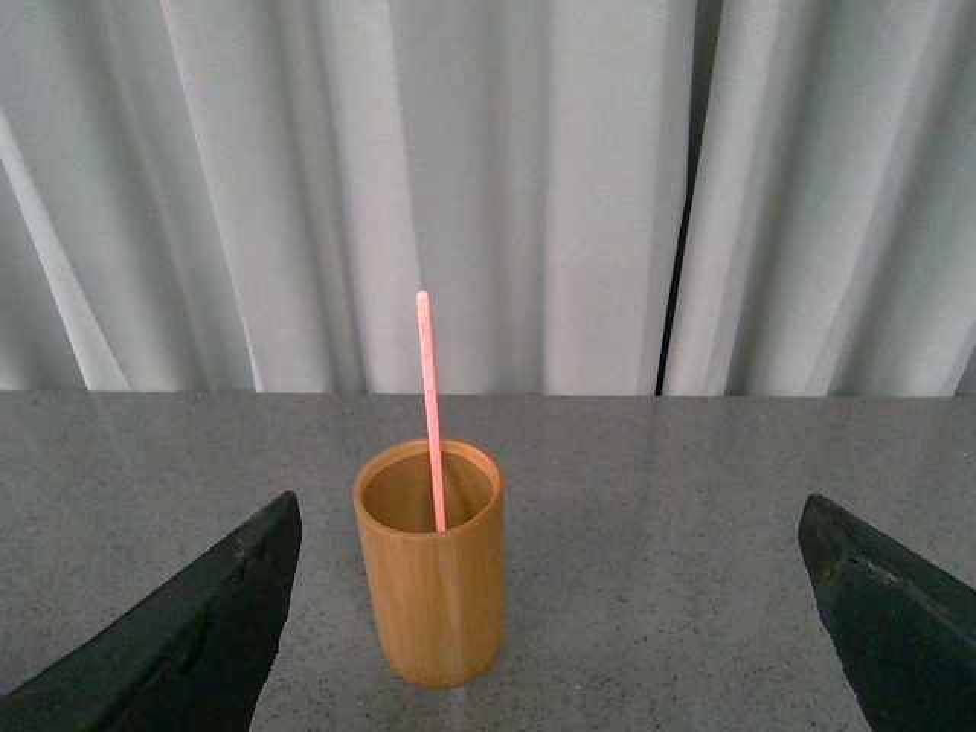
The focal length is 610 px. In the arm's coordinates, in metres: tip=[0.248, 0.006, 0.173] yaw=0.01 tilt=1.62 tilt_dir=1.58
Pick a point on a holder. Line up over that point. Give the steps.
Holder: at (430, 572)
Going straight down, the gripper lands: below the picture
Gap right in the picture ~ -0.043 m
Gap up in the picture ~ 0.149 m
Picture right, in the arm's axes = (cos(yaw), sin(yaw)) = (cos(0.01), sin(0.01)) = (1.000, 0.010)
Picture up, in the arm's axes = (-sin(yaw), cos(yaw)) = (-0.010, 1.000)
Move = gap right * picture right + gap up * picture up = -0.043 * (1.000, 0.010) + 0.149 * (-0.010, 1.000) = (-0.044, 0.149) m
Target = tip + move = (0.248, 0.006) + (-0.044, 0.149) = (0.204, 0.155) m
Length of the move = sqrt((-0.044)**2 + 0.149**2) = 0.155 m
Already lined up (within 0.02 m)? 0.155 >= 0.02, so no
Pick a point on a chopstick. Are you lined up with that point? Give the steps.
Chopstick: at (430, 403)
Going straight down, the gripper lands: below the picture
Gap right in the picture ~ -0.045 m
Gap up in the picture ~ 0.223 m
Picture right, in the arm's axes = (cos(yaw), sin(yaw)) = (cos(0.01), sin(0.01)) = (1.000, 0.010)
Picture up, in the arm's axes = (-sin(yaw), cos(yaw)) = (-0.010, 1.000)
Move = gap right * picture right + gap up * picture up = -0.045 * (1.000, 0.010) + 0.223 * (-0.010, 1.000) = (-0.047, 0.223) m
Target = tip + move = (0.248, 0.006) + (-0.047, 0.223) = (0.201, 0.229) m
Length of the move = sqrt((-0.047)**2 + 0.223**2) = 0.228 m
Lined up (within 0.02 m)? 0.228 >= 0.02, so no
